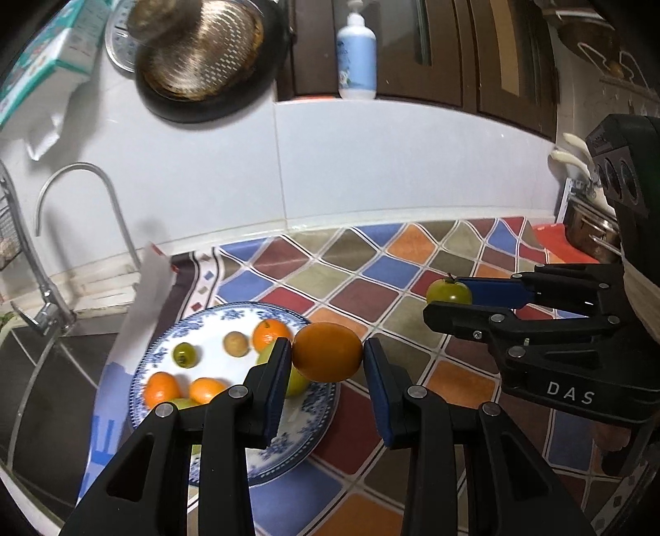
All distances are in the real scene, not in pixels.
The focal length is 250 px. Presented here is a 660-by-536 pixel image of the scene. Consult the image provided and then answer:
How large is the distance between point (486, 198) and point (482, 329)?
0.45 m

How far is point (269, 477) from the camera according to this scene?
136 millimetres

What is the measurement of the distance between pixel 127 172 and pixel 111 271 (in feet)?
0.65

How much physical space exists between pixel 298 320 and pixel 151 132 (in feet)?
1.15

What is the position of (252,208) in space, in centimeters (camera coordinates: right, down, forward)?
(-11.5, -11.1, 37.2)

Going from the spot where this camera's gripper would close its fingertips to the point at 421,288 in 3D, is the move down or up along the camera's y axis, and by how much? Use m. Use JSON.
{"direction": "up", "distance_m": 0.024}

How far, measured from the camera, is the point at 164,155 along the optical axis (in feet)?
0.95

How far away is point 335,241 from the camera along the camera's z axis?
0.39m

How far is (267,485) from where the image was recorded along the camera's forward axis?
140 mm

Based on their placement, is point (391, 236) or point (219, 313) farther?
point (391, 236)

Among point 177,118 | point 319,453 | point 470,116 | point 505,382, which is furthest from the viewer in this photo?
point 470,116

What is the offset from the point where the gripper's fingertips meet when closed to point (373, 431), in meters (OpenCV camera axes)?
(0.039, 0.088, 0.047)

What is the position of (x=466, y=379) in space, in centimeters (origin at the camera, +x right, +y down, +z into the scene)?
(13.7, 9.7, 20.7)

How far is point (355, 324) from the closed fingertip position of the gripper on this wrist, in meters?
0.15

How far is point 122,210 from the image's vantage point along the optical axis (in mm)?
315

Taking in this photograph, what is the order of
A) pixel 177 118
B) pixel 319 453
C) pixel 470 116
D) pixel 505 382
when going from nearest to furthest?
1. pixel 505 382
2. pixel 319 453
3. pixel 177 118
4. pixel 470 116

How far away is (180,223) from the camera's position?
35.7 centimetres

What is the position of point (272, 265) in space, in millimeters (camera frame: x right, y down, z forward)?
(-84, -23, 388)

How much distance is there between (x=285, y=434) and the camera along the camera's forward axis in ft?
0.56

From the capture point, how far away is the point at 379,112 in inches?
12.42

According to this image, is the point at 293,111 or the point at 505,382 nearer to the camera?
the point at 505,382

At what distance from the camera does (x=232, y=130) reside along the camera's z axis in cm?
29.7

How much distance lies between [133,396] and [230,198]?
0.30 m

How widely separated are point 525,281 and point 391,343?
157mm

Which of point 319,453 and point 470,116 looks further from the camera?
point 470,116

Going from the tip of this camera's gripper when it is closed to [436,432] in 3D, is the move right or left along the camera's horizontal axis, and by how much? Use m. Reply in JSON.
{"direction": "right", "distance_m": 0.031}

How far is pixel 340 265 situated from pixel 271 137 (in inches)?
8.58
